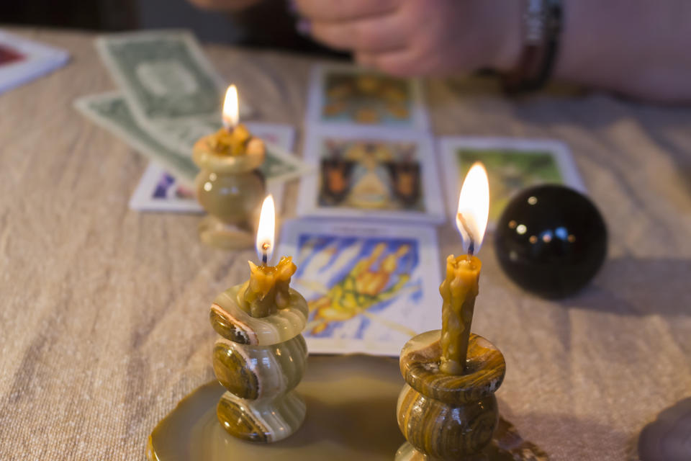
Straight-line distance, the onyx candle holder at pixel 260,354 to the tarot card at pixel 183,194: 18.0 centimetres.
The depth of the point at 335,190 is 53.8 centimetres.
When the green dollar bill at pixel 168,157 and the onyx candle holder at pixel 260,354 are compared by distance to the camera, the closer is the onyx candle holder.
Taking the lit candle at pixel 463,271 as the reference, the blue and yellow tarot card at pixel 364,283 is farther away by 13.9 centimetres.
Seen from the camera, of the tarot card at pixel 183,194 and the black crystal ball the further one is the tarot card.
